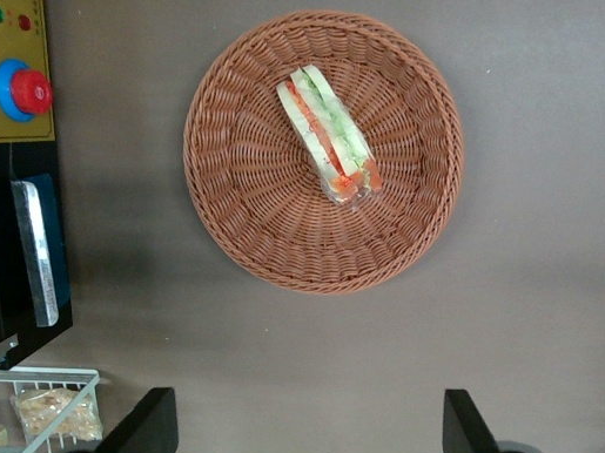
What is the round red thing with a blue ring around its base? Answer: It looks like a push button, probably an emergency stop button.
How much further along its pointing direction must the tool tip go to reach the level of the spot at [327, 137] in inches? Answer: Around 11.2 inches to go.
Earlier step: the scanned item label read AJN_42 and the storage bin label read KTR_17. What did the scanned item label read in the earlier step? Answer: The scanned item label read AJN_42.
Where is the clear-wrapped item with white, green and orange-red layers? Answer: It is in the round brown basket.
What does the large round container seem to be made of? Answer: It seems to be made of woven wicker or a similar woven material.
